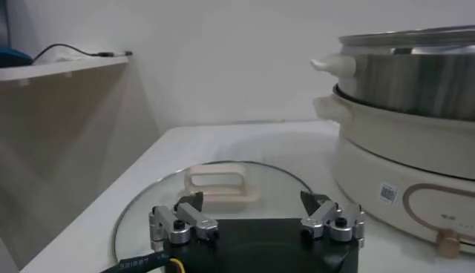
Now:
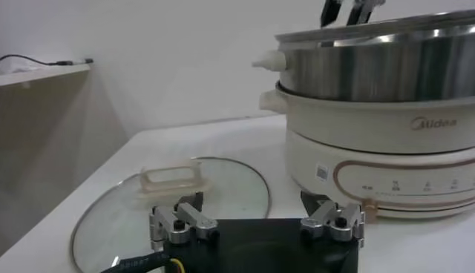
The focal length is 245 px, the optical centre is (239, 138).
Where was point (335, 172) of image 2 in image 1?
[405, 195]
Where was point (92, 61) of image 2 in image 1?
[131, 54]
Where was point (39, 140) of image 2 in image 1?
[74, 129]
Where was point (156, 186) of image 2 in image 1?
[199, 190]
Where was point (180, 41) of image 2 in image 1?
[221, 38]
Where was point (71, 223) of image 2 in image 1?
[111, 221]
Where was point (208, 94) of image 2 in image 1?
[244, 94]
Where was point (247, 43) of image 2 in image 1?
[290, 43]
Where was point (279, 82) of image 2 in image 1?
[337, 87]
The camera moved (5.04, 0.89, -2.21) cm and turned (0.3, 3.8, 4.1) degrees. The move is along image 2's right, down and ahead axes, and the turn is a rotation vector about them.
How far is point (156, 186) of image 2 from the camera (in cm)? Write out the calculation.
In image 1: (199, 190)
Lens distortion: small
Corrected for the turn = (199, 190) rotated by (-0.3, -3.8, -4.1) degrees = (186, 195)
Disparity in x = 186 - 156 = 30 px
Pixels from centre = 186 - 239 = -53 px
Depth = (focal length × move right - pixels from centre × move ahead) / disparity = (245 × 5.04 - (-53) × (-2.21)) / 30 = (1234.8 - 117.13) / 30 = 1117.67 / 30 = 37.3 cm
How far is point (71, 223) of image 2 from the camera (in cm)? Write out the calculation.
In image 1: (111, 221)
Lens distortion: small
Corrected for the turn = (111, 221) rotated by (-0.3, -3.8, -4.1) degrees = (96, 235)
Disparity in x = 96 - 71 = 25 px
Pixels from centre = 96 - 239 = -143 px
Depth = (focal length × move right - pixels from centre × move ahead) / disparity = (245 × 5.04 - (-143) × (-2.21)) / 25 = (1234.8 - 316.03) / 25 = 918.77 / 25 = 36.8 cm
